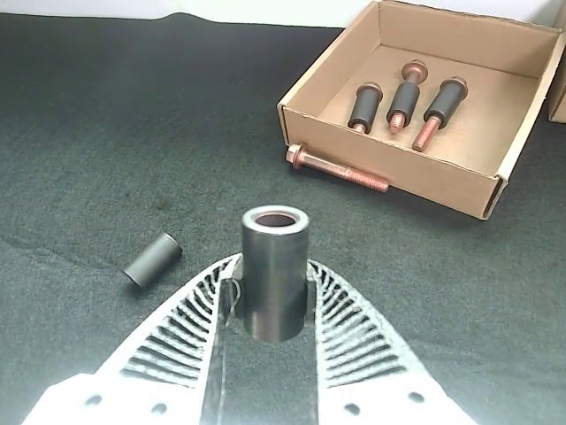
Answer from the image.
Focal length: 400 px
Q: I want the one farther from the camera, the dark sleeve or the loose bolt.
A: the loose bolt
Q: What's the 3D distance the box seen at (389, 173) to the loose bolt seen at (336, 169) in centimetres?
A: approximately 3.9 cm
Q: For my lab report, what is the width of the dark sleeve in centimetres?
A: approximately 1.8 cm
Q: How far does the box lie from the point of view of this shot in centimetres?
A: approximately 27.9 cm
